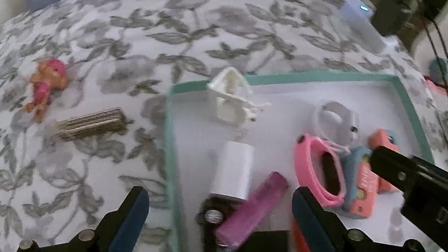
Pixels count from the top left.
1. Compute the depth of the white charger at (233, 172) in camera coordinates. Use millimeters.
164mm
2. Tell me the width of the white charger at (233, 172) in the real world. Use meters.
0.027m
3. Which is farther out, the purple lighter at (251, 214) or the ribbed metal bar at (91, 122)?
The ribbed metal bar
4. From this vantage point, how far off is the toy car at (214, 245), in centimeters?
15.3cm
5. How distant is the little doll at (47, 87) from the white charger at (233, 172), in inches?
9.6in
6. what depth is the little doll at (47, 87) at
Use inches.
8.6in
